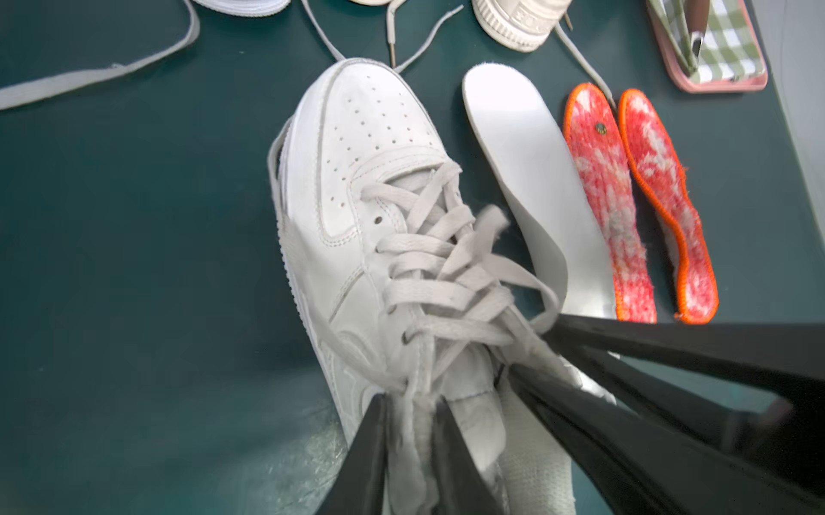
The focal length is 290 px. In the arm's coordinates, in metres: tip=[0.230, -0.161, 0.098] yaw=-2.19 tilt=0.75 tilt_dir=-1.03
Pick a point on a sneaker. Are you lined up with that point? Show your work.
Sneaker: pixel (408, 312)
Spot straight below the gripper: (409, 414)
Gap right in the picture: about -0.004 m
Gap up in the picture: about 0.032 m
Picture right, in the arm's axes = (cos(yaw), sin(yaw)) = (cos(-2.19), sin(-2.19)) = (-0.580, -0.814)
Picture up, in the arm's axes = (-sin(yaw), cos(yaw)) = (0.814, -0.580)
Move = gap right * picture right + gap up * picture up = -0.004 * (-0.580, -0.814) + 0.032 * (0.814, -0.580) = (0.028, -0.015) m
Target = tip + move = (0.230, -0.161) + (0.028, -0.015) = (0.258, -0.176) m
Distance to move = sqrt(0.028^2 + (-0.015)^2) = 0.032 m
Lined up (within 0.02 m)? 0.032 >= 0.02, so no
